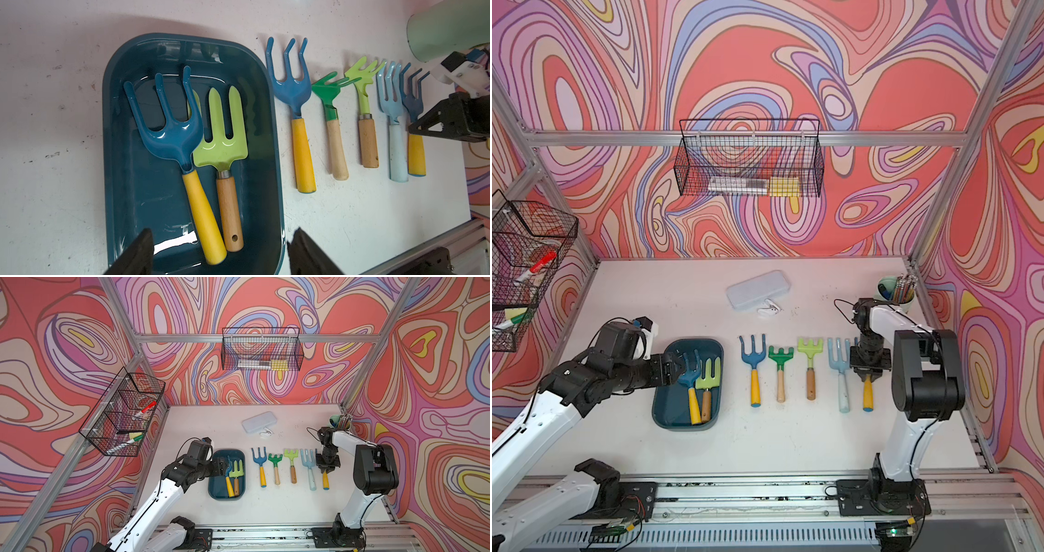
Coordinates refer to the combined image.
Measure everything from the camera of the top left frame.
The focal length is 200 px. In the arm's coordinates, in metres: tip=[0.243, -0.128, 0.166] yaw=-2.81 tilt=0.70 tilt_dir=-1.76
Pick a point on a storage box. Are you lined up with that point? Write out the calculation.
Storage box: at (146, 199)
Spot straight below the gripper: (169, 188)
Error right in the image ≈ -0.025 m
Error up in the image ≈ -0.009 m
Image right, in the arm's axes = (cos(yaw), sin(yaw)) = (cos(-2.81), sin(-2.81)) = (-0.946, -0.326)
Image up, in the arm's axes = (-sin(yaw), cos(yaw)) = (0.326, -0.946)
Move = error right × image right + error up × image up = -0.025 × (-0.946, -0.326) + (-0.009) × (0.326, -0.946) = (0.021, 0.017) m
Goal = tip + move = (0.243, -0.128) + (0.021, 0.017) = (0.264, -0.111) m
Distance to move = √(0.021² + 0.017²) = 0.027 m
Lined up (within 0.02 m)? 0.027 ≥ 0.02, so no
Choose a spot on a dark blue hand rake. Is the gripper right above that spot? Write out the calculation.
Dark blue hand rake: at (169, 136)
Spot straight below the gripper: (169, 188)
Error right in the image ≈ -0.004 m
Error up in the image ≈ 0.055 m
Image right, in the arm's axes = (cos(yaw), sin(yaw)) = (cos(-2.81), sin(-2.81)) = (-0.946, -0.326)
Image up, in the arm's axes = (-sin(yaw), cos(yaw)) = (0.326, -0.946)
Move = error right × image right + error up × image up = -0.004 × (-0.946, -0.326) + 0.055 × (0.326, -0.946) = (0.022, -0.051) m
Goal = tip + move = (0.243, -0.128) + (0.022, -0.051) = (0.265, -0.179) m
Distance to move = √(0.022² + (-0.051)²) = 0.056 m
Lined up (within 0.02 m)? 0.056 ≥ 0.02, so no
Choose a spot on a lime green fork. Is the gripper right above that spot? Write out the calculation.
Lime green fork: at (223, 142)
Spot straight below the gripper: (169, 188)
Error right in the image ≈ 0.063 m
Error up in the image ≈ 0.050 m
Image right, in the arm's axes = (cos(yaw), sin(yaw)) = (cos(-2.81), sin(-2.81)) = (-0.946, -0.326)
Image up, in the arm's axes = (-sin(yaw), cos(yaw)) = (0.326, -0.946)
Move = error right × image right + error up × image up = 0.063 × (-0.946, -0.326) + 0.050 × (0.326, -0.946) = (-0.043, -0.068) m
Goal = tip + move = (0.243, -0.128) + (-0.043, -0.068) = (0.200, -0.196) m
Distance to move = √((-0.043)² + (-0.068)²) = 0.080 m
Lined up (within 0.02 m)? 0.080 ≥ 0.02, so no
